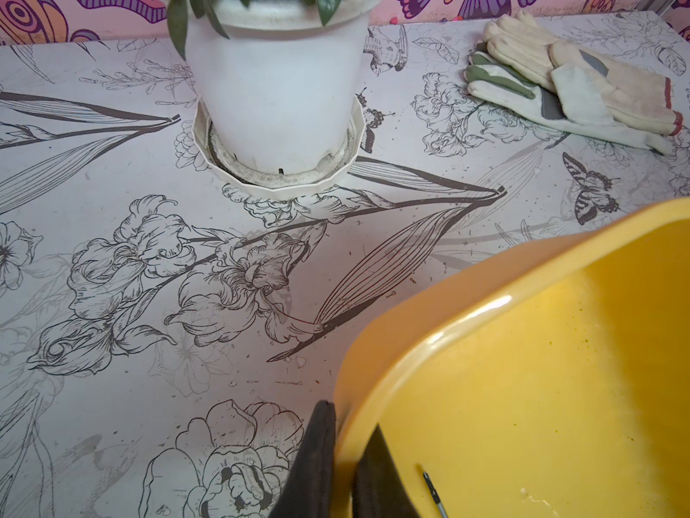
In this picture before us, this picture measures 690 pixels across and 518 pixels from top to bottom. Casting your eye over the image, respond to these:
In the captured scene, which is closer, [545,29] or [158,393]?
[158,393]

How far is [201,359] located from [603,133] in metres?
0.471

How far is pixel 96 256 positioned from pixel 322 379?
0.202 m

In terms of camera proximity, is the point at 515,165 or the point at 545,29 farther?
the point at 545,29

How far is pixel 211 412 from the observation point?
198 millimetres

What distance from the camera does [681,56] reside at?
0.438 metres

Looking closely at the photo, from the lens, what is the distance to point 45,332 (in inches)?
8.26

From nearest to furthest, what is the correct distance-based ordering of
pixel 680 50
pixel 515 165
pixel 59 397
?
pixel 59 397 → pixel 515 165 → pixel 680 50

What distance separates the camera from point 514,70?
36.0cm

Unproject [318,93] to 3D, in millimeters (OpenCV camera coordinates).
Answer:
(-19, -112, 209)

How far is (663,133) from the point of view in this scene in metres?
0.346

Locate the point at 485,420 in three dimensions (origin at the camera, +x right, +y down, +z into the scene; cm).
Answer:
(7.1, 7.6, 14.6)

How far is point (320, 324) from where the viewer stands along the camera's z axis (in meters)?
0.228

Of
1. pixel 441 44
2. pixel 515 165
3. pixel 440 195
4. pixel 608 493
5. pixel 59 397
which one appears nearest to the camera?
pixel 608 493

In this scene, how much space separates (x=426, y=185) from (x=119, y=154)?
29.7cm

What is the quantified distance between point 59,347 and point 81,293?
0.123 feet

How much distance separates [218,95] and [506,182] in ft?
0.925

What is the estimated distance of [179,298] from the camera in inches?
8.92

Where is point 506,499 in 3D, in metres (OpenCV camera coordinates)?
(0.082, 0.115, 0.149)

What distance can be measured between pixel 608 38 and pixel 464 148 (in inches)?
14.59

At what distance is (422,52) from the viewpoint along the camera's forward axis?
0.386m

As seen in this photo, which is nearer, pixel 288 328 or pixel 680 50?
pixel 288 328

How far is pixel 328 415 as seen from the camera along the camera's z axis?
8.4cm
